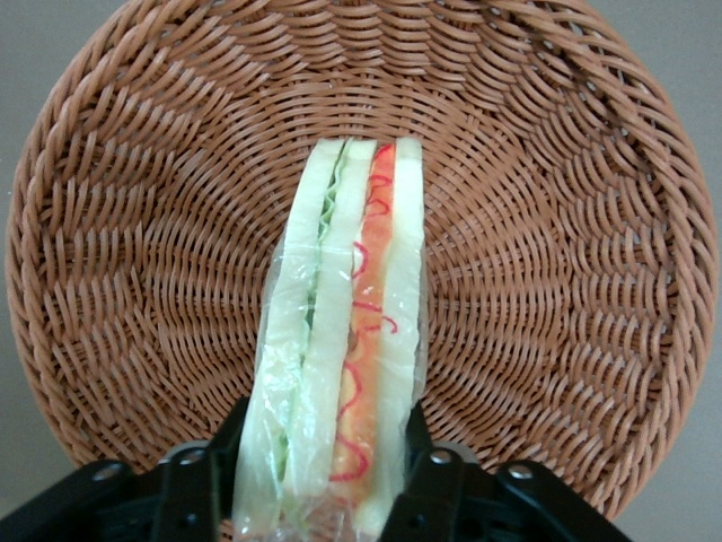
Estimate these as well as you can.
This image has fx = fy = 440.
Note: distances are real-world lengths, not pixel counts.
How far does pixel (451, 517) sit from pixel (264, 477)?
Estimated: 5.6cm.
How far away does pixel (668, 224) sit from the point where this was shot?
16.7cm.
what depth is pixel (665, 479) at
24.7cm or so.
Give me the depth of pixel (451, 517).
Its depth is about 8.6cm.
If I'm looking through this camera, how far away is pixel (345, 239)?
Its depth is about 15.2cm.
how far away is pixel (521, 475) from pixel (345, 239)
Looks like 8.9cm.
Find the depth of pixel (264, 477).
Roughly 11.9cm.
